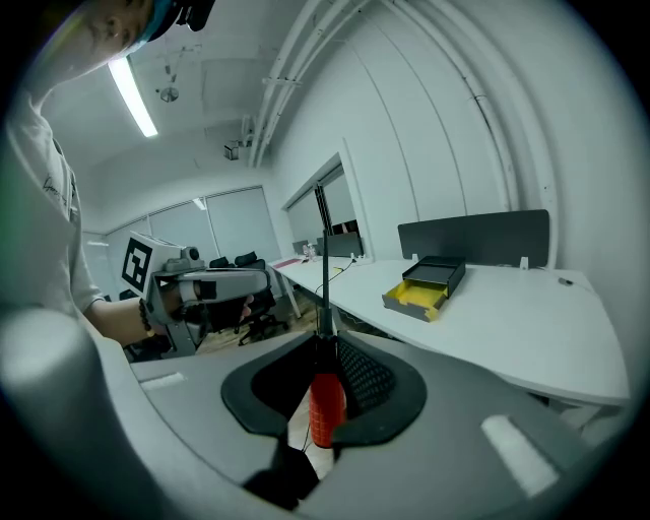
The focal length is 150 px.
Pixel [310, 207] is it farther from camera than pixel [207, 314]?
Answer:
yes
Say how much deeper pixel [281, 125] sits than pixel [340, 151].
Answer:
2.7 feet
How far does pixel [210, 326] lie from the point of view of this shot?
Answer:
0.6 feet
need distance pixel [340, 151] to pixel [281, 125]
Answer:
5.7 feet
